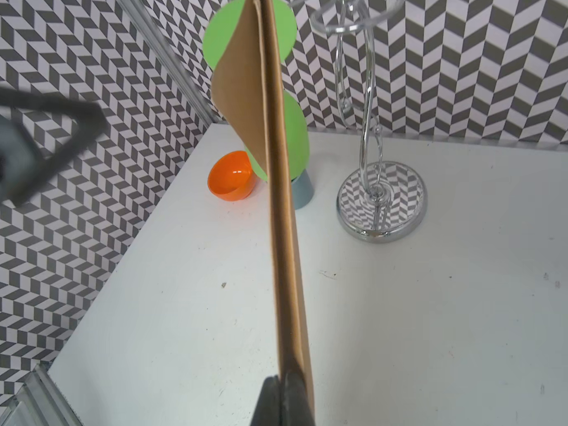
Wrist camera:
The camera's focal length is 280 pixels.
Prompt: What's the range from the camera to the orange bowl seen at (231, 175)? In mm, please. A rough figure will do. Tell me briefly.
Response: Its depth is about 626 mm.

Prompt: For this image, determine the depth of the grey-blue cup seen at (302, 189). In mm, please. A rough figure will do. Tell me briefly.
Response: Looks like 515 mm.

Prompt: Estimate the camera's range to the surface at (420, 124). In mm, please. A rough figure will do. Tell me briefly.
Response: 520 mm, roughly.

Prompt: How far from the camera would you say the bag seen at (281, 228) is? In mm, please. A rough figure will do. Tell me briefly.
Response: 89 mm, roughly.

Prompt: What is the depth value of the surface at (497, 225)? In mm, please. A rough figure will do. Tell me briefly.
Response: Approximately 421 mm.

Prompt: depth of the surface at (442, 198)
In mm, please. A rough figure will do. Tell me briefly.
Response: The depth is 462 mm.

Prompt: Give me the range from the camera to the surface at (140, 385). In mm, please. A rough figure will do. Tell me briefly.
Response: 448 mm.

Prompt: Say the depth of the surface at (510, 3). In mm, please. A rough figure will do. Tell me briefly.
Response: 350 mm, roughly.

